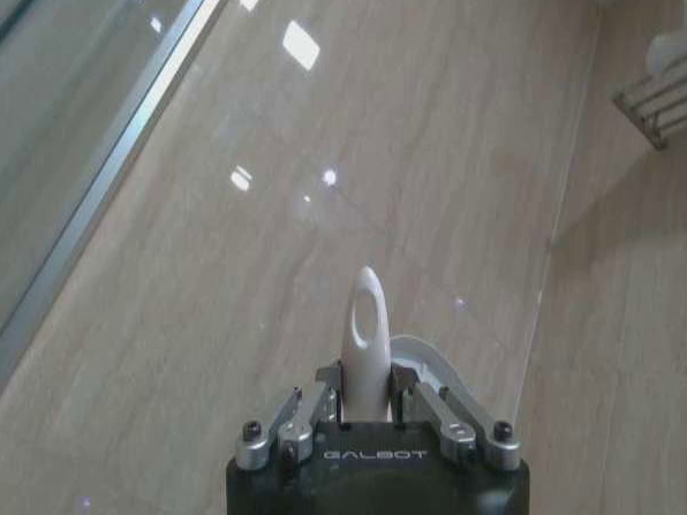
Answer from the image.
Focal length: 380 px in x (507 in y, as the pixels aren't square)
Guess how far pixel [527, 320] is from the lens. In metres, please. Round it.
1.02

what is distance of pixel [469, 332] to the camera
In metres, please. Round it.
0.94

Depth check: which is nearer the camera, pixel [81, 235] or pixel [492, 105]?
pixel [81, 235]

How far from the camera would you say pixel [469, 70] is (metres)? Round it.
1.04

Depth estimate for pixel [104, 209], please. In metres, please. Round it.
0.65

how far away is pixel [650, 219] from the camera in this shot
In metres, please. Round it.
0.88

I need the actual distance from pixel [650, 219] to pixel [527, 320], not the on-screen one. In metres, please. Round it.
0.34

Distance, pixel [81, 235] to pixel [469, 332] (metres)? Round it.
0.84

